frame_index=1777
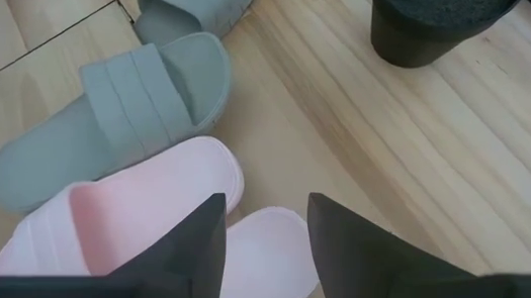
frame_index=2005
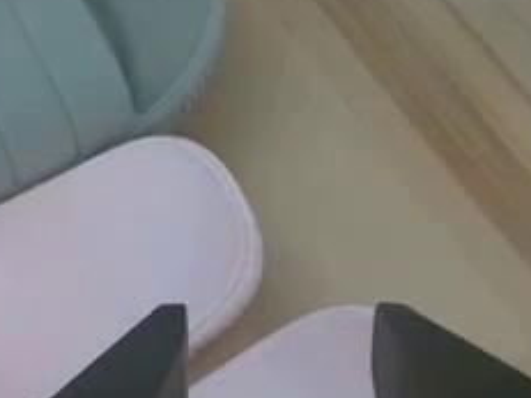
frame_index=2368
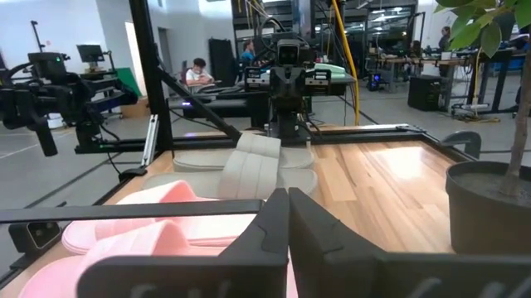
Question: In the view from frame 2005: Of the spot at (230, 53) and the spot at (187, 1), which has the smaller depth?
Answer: spot at (187, 1)

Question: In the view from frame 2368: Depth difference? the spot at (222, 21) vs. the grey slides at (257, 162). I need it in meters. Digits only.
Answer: 4.818

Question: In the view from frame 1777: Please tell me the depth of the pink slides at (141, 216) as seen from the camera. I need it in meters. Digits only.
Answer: 0.276

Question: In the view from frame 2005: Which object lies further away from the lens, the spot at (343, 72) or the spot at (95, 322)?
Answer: spot at (343, 72)

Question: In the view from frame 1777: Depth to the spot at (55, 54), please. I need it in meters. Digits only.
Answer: 0.362

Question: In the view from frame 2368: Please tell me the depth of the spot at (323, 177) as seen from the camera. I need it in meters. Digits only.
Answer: 0.561

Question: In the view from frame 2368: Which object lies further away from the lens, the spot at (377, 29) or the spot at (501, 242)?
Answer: spot at (377, 29)

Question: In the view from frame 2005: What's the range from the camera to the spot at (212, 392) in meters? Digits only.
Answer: 0.234

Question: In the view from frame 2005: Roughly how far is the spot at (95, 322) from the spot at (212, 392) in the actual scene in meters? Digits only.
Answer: 0.046

